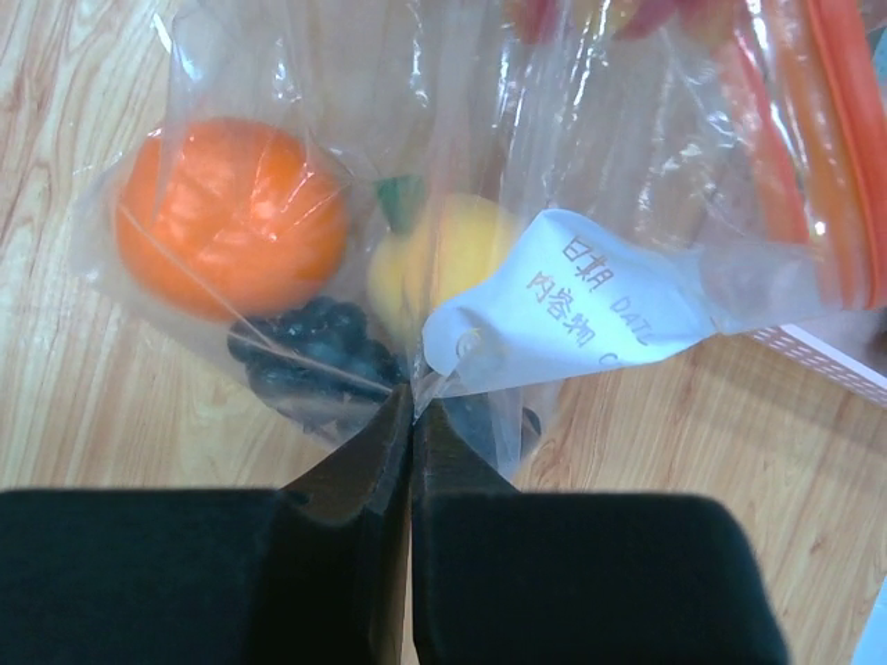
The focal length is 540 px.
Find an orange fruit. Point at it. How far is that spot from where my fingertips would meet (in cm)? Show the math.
Where the fingertips would meet: pixel (416, 399), depth ≈ 14.9 cm
Orange fruit: pixel (232, 225), depth ≈ 19.9 cm
Forward = object depth − fingertip depth = 19.9 − 14.9 = 5.0 cm
Right of the fingertips ≈ -7.0 cm
Down from the fingertips ≈ -5.8 cm
Straight-line distance = √(forward² + right² + down²) = √(5.0² + (-7.0)² + (-5.8)²) = 10.4 cm
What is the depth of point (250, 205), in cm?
20.1
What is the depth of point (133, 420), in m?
0.25
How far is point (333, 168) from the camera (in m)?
0.23
